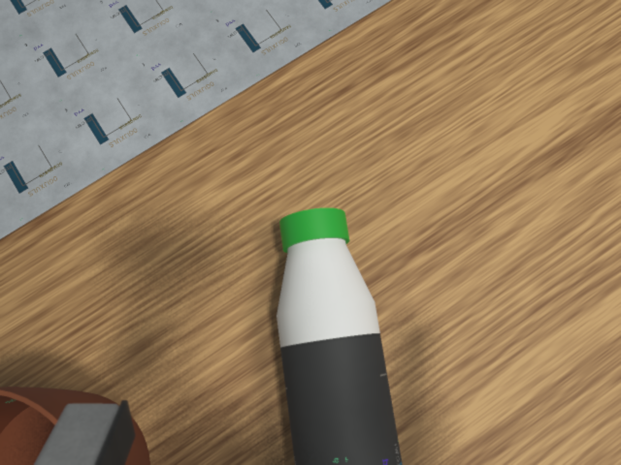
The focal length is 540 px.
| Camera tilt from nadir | 14 degrees |
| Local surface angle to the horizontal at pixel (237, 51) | 0 degrees |
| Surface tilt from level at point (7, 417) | 83 degrees |
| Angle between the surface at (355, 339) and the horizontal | 26 degrees |
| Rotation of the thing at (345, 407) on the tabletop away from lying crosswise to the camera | 82 degrees |
